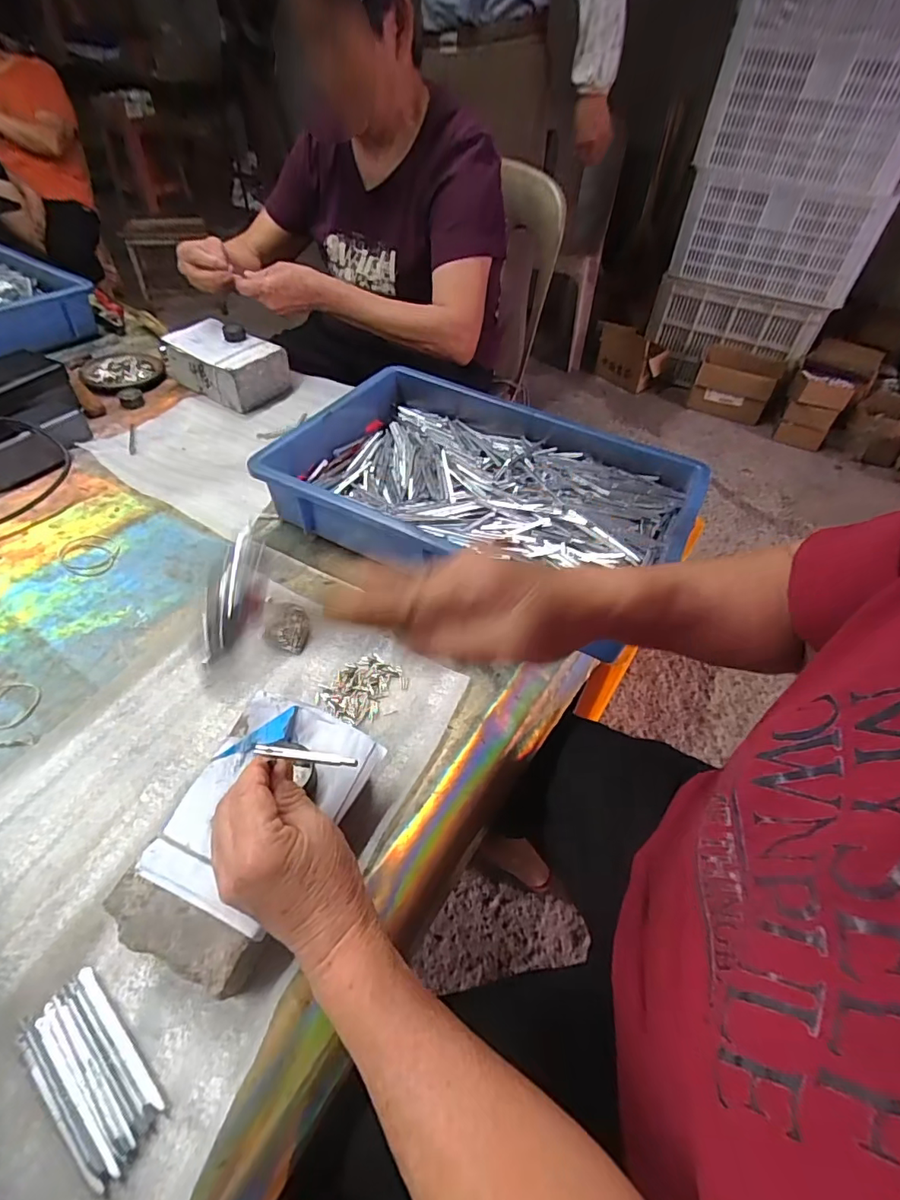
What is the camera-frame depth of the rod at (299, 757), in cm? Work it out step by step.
Edges: (253, 750), (357, 764)
True size across the view ≈ 6.1 cm
Size in pixels = √((357 - 253)² + (764 - 750)²) = 105 px
Focal length ≈ 520 px
Depth = focal length · true size / size in pixels = 520 · 6.1 / 105 = 30.2 cm
